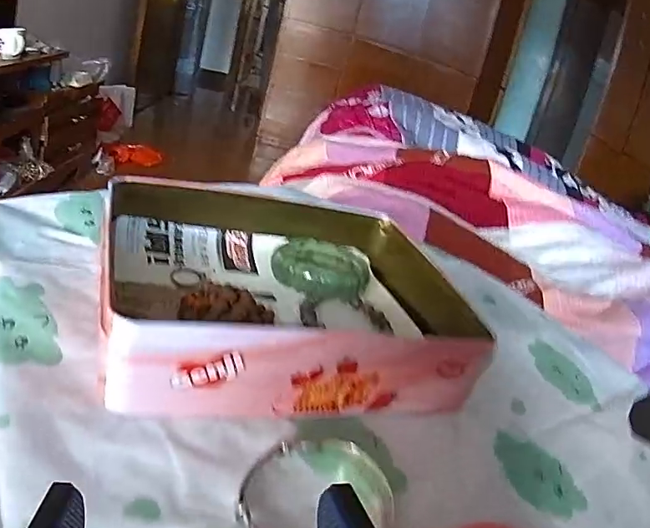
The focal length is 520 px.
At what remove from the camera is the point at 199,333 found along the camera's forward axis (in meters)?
0.189

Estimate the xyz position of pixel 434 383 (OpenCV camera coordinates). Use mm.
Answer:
(57, 58, 252)

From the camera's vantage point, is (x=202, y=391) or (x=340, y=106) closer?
(x=202, y=391)

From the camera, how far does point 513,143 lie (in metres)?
1.849

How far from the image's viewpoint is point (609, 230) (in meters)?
0.915

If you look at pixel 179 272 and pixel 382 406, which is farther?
pixel 179 272

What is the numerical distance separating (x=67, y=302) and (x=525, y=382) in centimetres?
28.8

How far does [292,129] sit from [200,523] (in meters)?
3.124

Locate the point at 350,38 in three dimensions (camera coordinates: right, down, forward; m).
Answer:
(0.214, -1.342, 2.873)

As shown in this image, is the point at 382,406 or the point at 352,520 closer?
the point at 352,520

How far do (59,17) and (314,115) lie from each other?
1.592 m

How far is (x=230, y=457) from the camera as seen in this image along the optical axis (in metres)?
0.195

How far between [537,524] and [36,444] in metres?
0.231

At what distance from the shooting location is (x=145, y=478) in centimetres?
17.0

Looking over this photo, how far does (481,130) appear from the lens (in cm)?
183.4

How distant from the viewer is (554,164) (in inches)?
74.01

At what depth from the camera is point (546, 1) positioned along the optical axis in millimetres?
3244
